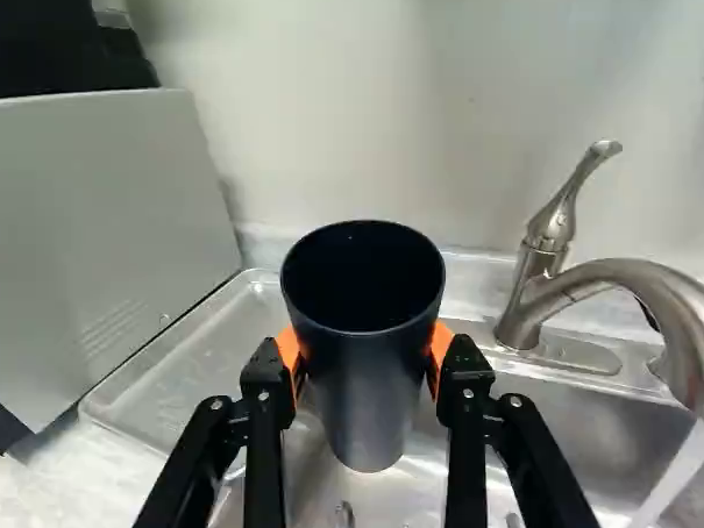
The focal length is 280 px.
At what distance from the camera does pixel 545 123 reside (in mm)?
344

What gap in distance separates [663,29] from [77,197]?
2.089 feet

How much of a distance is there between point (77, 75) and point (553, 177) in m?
0.575

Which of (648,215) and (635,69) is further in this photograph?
(648,215)

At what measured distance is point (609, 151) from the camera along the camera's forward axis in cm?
22.9

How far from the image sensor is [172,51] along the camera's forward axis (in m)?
0.459

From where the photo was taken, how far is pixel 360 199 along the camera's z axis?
0.477 metres

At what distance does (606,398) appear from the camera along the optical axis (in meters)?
0.322

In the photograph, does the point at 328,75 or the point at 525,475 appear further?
the point at 328,75

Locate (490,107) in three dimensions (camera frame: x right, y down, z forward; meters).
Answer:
(0.177, -0.200, 0.356)

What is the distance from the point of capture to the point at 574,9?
28.8 cm

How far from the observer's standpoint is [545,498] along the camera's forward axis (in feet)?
0.268

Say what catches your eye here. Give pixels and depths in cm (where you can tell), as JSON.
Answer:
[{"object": "faucet", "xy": [631, 275], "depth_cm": 18.6}, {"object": "dark cup", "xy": [370, 386]}, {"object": "shallow metal tray", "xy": [172, 366], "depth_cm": 39.0}]

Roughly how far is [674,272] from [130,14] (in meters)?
0.740

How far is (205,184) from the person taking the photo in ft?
1.466

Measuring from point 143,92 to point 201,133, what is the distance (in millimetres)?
87

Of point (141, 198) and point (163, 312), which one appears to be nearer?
point (141, 198)

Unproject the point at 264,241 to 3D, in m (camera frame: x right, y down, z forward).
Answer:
(-0.170, -0.043, 0.554)
